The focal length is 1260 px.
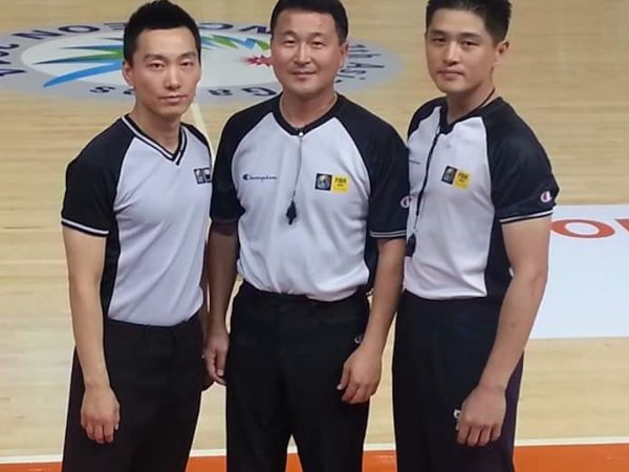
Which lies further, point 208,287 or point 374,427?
point 374,427

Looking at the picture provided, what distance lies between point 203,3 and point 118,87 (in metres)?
3.41

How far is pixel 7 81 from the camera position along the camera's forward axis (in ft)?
30.2

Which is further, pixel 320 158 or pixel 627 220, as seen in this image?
pixel 627 220

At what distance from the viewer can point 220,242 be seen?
9.97ft

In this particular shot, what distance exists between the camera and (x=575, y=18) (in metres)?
12.2

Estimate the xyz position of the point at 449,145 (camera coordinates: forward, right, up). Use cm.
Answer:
(281, 30, 20)

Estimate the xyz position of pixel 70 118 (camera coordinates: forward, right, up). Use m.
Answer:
(8.32, -1.61, 0.78)

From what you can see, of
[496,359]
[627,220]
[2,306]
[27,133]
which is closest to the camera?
[496,359]

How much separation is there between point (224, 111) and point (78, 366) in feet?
18.7

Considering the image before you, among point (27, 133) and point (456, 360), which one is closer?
point (456, 360)

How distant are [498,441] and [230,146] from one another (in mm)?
927

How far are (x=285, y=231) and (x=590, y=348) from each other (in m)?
2.59

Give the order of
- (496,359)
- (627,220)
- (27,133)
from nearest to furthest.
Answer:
(496,359) → (627,220) → (27,133)

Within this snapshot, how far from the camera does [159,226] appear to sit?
9.28 ft

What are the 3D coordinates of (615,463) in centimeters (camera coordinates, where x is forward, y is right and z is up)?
(422, 100, -76)

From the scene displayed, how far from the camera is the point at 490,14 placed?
9.04 ft

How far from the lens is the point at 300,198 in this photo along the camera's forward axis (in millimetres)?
2884

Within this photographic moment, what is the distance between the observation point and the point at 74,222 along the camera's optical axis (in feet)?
9.12

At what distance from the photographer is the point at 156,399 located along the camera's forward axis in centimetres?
293

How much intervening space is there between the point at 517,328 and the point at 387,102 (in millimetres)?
6239

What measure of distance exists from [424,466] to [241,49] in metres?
7.60

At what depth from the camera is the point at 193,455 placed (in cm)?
420
